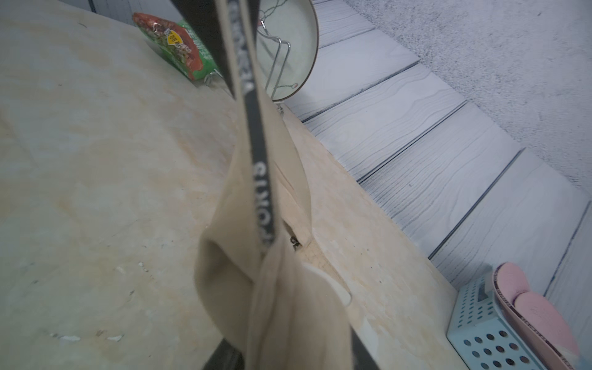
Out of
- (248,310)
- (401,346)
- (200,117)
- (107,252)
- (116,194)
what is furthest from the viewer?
(200,117)

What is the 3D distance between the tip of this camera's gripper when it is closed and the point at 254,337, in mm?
38

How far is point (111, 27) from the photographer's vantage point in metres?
0.324

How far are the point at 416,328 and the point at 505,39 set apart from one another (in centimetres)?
46.5

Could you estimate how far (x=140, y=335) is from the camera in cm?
13.4

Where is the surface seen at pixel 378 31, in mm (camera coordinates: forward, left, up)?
(443, -185, 330)

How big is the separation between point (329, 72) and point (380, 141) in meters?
0.201

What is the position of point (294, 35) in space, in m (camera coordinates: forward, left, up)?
(0.355, -0.005, 0.258)

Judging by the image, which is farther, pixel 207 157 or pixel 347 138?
pixel 347 138

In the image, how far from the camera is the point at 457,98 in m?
0.404

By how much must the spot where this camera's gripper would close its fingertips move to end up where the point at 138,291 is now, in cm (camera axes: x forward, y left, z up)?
(5.2, 11.0, -1.2)

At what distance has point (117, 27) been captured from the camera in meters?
0.331

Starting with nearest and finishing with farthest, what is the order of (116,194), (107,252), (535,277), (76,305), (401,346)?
(76,305)
(107,252)
(116,194)
(401,346)
(535,277)

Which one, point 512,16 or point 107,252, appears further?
point 512,16

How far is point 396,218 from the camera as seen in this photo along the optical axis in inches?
19.33

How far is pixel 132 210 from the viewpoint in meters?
0.179

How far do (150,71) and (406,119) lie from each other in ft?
1.577

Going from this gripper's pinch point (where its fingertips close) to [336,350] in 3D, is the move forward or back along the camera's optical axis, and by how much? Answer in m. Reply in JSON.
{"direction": "back", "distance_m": 0.031}

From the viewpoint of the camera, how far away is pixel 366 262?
0.311m

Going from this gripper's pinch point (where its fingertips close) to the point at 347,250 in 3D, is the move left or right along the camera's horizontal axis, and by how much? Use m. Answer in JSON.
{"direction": "right", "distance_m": 0.082}

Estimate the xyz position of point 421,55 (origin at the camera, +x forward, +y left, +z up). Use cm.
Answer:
(41.8, -26.3, 26.6)

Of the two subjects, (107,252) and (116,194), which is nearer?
(107,252)

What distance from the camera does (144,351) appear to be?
13.1cm

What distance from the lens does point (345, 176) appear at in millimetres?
467

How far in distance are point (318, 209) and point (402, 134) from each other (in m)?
0.279

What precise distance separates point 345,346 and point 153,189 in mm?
208

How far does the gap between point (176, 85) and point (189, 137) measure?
0.115 m
